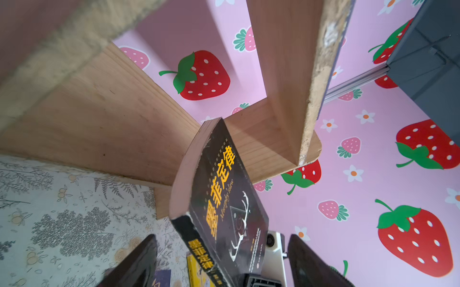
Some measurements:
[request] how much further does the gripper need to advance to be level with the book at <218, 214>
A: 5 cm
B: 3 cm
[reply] A
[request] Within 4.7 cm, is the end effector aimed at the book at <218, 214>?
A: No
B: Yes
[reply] B
